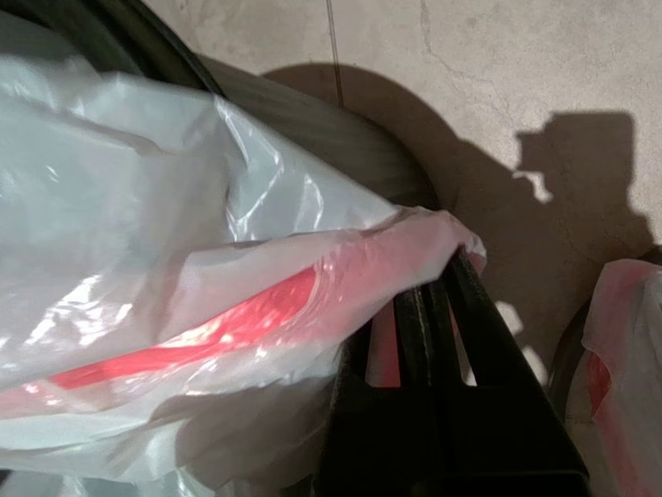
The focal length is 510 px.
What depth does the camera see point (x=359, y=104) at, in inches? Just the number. 14.3
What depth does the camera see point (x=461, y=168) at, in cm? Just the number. 34.0
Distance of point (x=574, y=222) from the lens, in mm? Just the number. 316
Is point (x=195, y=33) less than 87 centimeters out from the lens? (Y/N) Y
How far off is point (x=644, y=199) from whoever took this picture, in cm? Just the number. 29.6
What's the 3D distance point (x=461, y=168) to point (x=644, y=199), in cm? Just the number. 11.5
